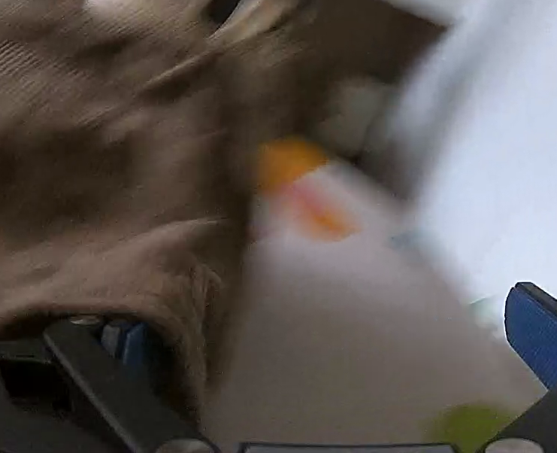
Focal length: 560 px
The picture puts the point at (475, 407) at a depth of twenty-seven centimetres.
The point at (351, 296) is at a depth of thirty-two centimetres.
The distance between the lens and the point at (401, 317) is thirty-two centimetres.
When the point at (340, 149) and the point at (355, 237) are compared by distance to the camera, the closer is the point at (355, 237).
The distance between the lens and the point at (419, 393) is twenty-seven centimetres.
